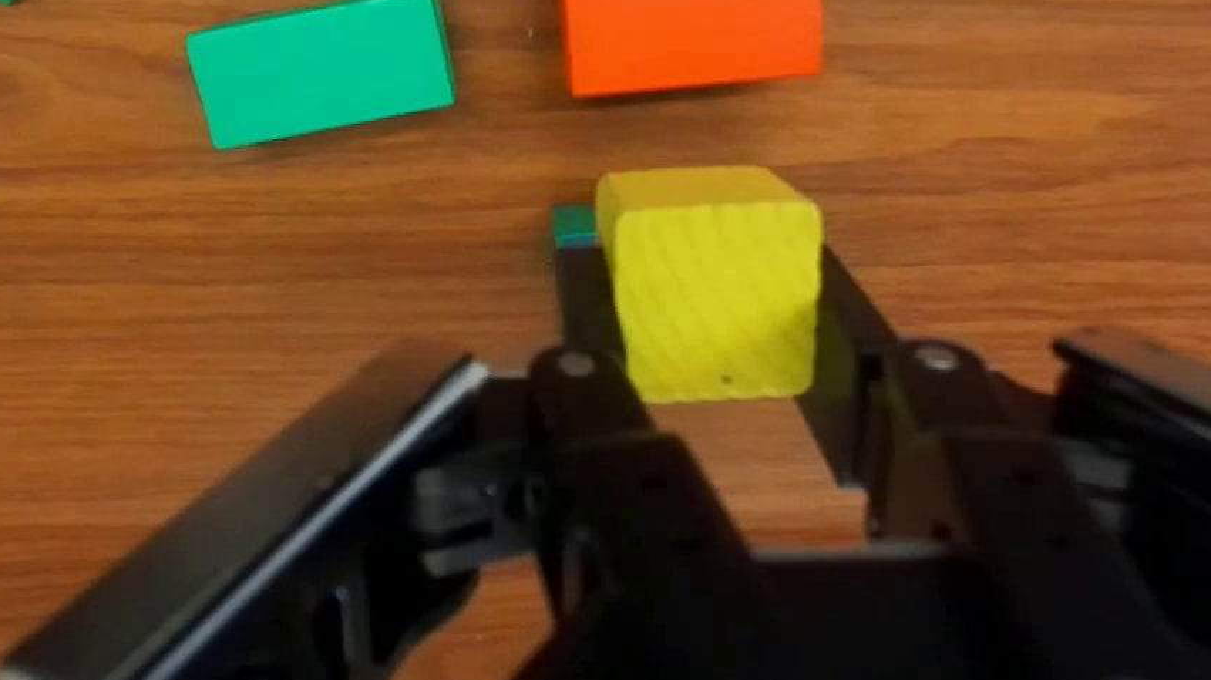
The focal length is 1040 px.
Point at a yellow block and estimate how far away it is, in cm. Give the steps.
Pixel: (716, 293)
Edge pixels: (612, 289), (820, 279)
Size in the image = sqrt((820 - 612)^2 + (289 - 279)^2) = 208 px
Physical size: about 3.0 cm
Distance from the camera = focal length * physical size / size in the image = 1040 * 3.0 / 208 = 15.0 cm
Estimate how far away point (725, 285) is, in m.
0.154
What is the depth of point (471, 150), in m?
0.285
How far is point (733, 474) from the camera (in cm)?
31.0
